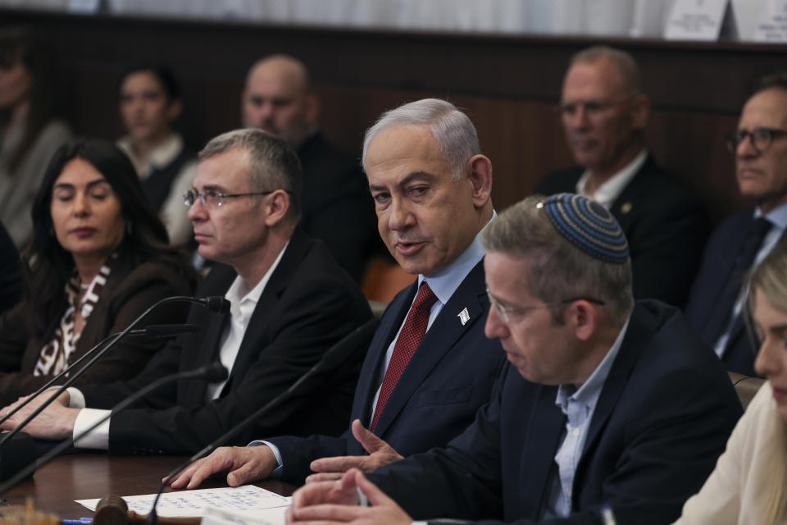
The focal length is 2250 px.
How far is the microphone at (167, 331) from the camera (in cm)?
533.2
